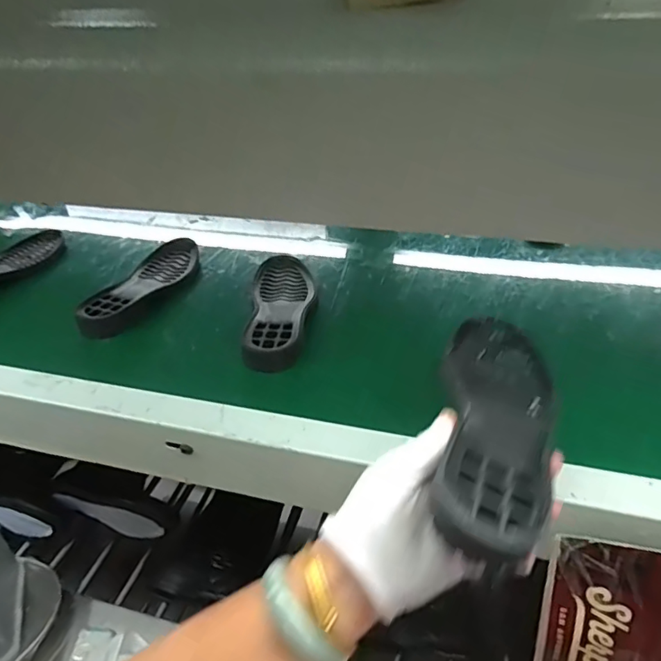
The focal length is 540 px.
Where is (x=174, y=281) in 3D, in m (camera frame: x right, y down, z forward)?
(-0.209, -0.065, 0.717)

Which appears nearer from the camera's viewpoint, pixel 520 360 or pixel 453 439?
pixel 453 439

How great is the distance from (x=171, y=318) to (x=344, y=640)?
432 mm

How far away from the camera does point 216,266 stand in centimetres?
75.6

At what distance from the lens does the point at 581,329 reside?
0.593 metres

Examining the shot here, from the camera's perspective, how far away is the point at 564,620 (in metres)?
0.430

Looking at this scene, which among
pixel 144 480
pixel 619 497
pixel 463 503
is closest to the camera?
pixel 463 503

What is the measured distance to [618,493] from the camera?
0.411 meters

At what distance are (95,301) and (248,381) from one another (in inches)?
8.40

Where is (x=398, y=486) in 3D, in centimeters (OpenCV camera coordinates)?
(4.0, 9.3, 32.0)

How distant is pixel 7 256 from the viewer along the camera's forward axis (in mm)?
796

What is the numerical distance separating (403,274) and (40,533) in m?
0.646

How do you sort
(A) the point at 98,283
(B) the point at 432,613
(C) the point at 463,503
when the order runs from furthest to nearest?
(A) the point at 98,283 → (B) the point at 432,613 → (C) the point at 463,503

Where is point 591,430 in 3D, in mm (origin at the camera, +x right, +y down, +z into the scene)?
(241, 92, 495)

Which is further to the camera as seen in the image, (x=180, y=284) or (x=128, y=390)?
(x=180, y=284)

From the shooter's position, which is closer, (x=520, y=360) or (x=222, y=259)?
(x=520, y=360)

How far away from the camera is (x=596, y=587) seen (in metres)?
0.412

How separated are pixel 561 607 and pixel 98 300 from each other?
1.871 ft

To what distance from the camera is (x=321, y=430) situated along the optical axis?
477 mm

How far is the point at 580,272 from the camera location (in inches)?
47.69

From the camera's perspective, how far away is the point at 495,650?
2.121ft

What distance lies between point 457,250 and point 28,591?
742mm

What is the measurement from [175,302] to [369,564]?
18.06 inches
